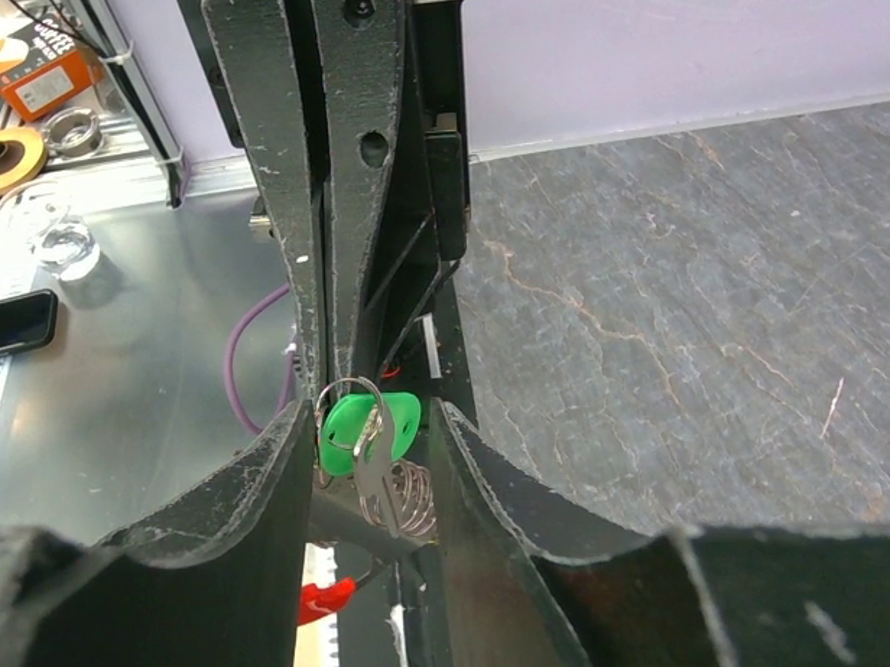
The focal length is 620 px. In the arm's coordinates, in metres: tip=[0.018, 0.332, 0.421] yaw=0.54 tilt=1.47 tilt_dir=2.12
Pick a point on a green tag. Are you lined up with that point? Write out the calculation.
Green tag: at (348, 413)
Where the gripper would land if it went straight down: (437, 649)
Offset right in the picture: about -0.007 m
Offset up in the picture: about 0.006 m
Picture right, in the arm's axes = (cos(yaw), sin(yaw)) = (cos(0.54), sin(0.54)) = (0.858, 0.514)
Picture up, in the arm's axes = (-sin(yaw), cos(yaw)) = (-0.514, 0.858)
Move = offset right * picture right + offset up * picture up = -0.007 * (0.858, 0.514) + 0.006 * (-0.514, 0.858) = (-0.009, 0.002) m
New position = tip + move = (0.018, 0.332) + (-0.009, 0.002) = (0.009, 0.334) m
Length of the move = sqrt((-0.009)^2 + 0.002^2) = 0.009 m
Lined up (within 0.02 m)? 0.009 < 0.02, so yes
